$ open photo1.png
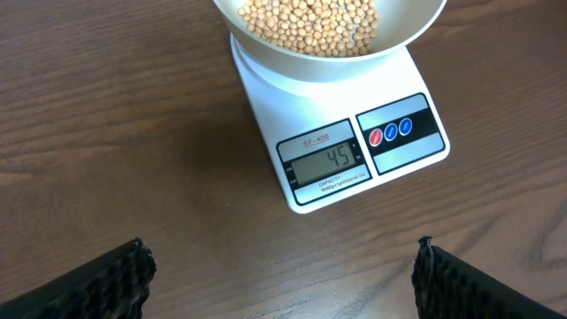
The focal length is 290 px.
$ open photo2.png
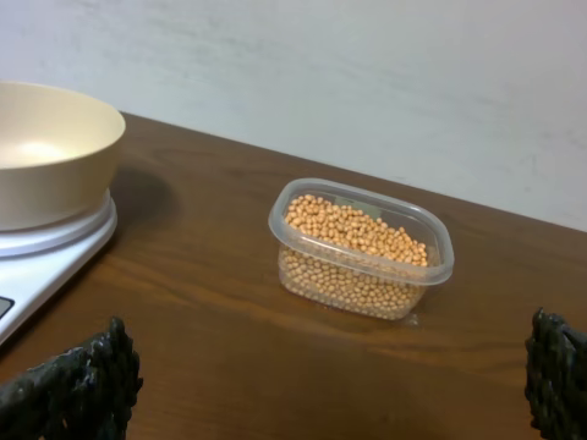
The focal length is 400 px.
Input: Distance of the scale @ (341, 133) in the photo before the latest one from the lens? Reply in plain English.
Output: The scale @ (341, 133) in the photo before the latest one is at a depth of 24.3 cm.
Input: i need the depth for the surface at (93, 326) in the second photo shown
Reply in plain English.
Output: The distance between the lens and the surface at (93, 326) in the second photo shown is 29.4 cm.
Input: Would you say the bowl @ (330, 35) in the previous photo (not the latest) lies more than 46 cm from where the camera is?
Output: nope
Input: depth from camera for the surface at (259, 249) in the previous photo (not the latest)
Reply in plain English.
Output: The z-distance from the camera to the surface at (259, 249) in the previous photo (not the latest) is 23.7 cm.
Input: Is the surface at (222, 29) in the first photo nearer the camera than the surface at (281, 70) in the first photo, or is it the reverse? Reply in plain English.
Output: Weighing the surface at (222, 29) in the first photo against the surface at (281, 70) in the first photo for camera distance, the nearer is the surface at (281, 70) in the first photo.
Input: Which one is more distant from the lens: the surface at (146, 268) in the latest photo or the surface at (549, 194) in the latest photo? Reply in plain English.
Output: Looking at the surface at (146, 268) in the latest photo and the surface at (549, 194) in the latest photo, the one further back is the surface at (549, 194) in the latest photo.
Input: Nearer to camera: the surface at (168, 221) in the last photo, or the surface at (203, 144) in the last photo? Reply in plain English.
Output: From the camera's viewpoint, the closer of the surface at (168, 221) in the last photo and the surface at (203, 144) in the last photo is the surface at (168, 221) in the last photo.
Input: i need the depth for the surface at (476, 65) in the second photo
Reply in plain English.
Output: In camera coordinates, the surface at (476, 65) in the second photo has a depth of 51.8 cm.
